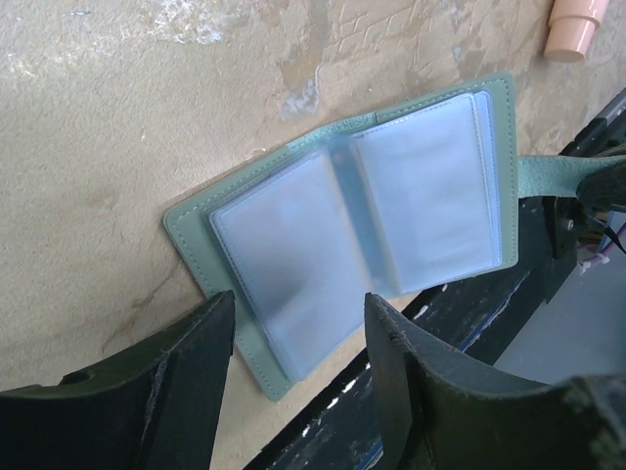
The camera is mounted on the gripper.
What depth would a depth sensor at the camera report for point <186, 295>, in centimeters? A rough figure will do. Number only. 15
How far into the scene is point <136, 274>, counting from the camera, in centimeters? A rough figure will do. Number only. 13
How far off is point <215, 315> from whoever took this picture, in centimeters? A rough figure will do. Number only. 12
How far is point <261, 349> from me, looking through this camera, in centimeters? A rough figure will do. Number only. 17
